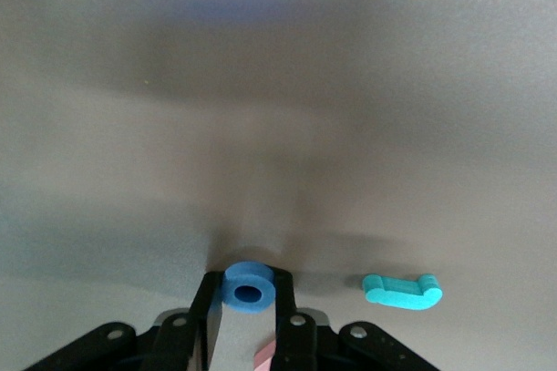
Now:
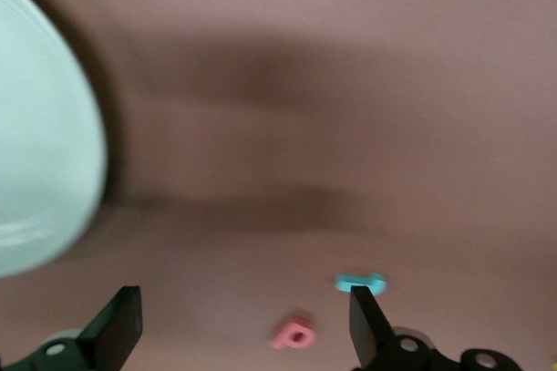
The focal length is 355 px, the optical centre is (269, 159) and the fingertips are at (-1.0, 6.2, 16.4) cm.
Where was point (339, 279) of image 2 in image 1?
[371, 284]
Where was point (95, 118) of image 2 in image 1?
out of view
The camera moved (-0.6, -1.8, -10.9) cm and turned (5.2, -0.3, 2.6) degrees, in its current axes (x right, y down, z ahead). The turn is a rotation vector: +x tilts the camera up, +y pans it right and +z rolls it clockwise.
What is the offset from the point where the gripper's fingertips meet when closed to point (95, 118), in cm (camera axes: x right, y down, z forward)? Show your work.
Same point in image 1: out of view, so can't triangulate
Depth ≈ 18.3 cm
Right of the camera = (x - centre x) * depth / focal length = (95 - 269) * 18.3 / 355 = -9.0 cm
Down from the camera = (y - centre y) * depth / focal length = (118 - 159) * 18.3 / 355 = -2.1 cm
Offset = (right, down, depth) - fingertips = (-9.0, -2.1, 18.3) - (-1.0, 6.2, 16.4) = (-8.0, -8.3, 1.9) cm
Would the fingertips close on that exact spot? no
